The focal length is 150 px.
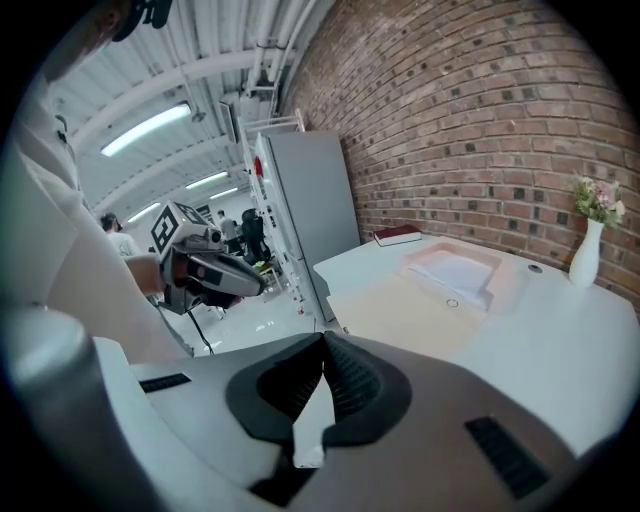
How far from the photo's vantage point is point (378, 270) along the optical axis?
22.17 inches

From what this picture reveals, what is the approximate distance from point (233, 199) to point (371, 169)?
4.715 metres

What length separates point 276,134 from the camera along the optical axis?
2.680 feet

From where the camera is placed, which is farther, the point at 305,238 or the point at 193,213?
the point at 305,238

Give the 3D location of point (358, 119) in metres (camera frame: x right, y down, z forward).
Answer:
(0.259, -0.955, 0.825)

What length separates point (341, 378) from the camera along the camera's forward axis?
0.081m

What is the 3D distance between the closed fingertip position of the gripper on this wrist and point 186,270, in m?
0.194

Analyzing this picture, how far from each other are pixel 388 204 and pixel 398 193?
11.3cm

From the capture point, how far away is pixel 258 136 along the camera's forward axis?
80.6cm

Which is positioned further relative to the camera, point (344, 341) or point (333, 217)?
point (333, 217)

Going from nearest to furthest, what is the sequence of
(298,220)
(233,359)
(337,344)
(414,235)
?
1. (233,359)
2. (337,344)
3. (414,235)
4. (298,220)

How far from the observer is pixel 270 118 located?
1.219 meters

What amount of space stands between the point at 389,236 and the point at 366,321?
0.529m

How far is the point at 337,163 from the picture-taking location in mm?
1045

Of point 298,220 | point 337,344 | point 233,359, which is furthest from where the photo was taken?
point 298,220

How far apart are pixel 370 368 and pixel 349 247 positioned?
122.8 centimetres

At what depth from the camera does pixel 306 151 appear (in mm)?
930

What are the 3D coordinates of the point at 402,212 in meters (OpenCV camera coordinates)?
(0.507, -0.275, 0.859)

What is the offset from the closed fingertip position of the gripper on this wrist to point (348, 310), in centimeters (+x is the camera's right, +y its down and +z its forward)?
(8.4, 10.0, 30.4)

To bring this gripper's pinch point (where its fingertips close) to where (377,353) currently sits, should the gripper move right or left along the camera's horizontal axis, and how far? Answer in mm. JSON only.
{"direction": "right", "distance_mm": 38}

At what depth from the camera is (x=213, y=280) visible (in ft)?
0.579

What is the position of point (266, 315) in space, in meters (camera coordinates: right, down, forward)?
(-0.652, 0.705, 1.681)

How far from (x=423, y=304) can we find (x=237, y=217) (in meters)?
5.257

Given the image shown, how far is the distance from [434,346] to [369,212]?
1057mm

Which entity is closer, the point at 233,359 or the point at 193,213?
the point at 233,359

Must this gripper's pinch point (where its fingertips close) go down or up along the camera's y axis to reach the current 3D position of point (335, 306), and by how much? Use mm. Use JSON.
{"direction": "down", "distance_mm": 97}

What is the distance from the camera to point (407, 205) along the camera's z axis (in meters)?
0.808
